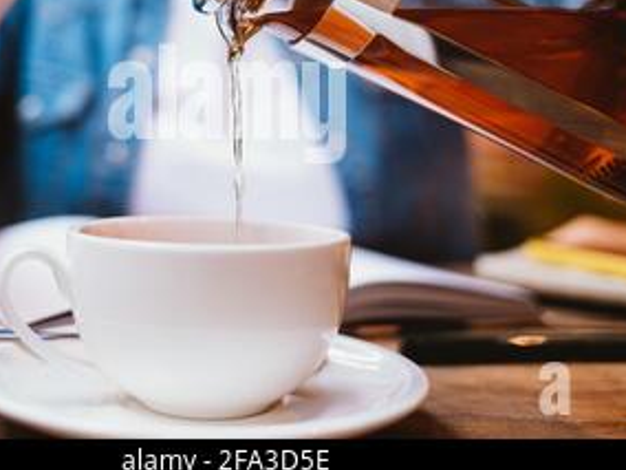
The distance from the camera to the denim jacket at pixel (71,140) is 108 cm.
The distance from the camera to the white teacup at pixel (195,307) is 52 cm.
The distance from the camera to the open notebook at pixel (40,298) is 65 cm.
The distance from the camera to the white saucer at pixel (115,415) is 52 cm.
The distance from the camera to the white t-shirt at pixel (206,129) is 105 cm.
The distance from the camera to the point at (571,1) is 54 cm.
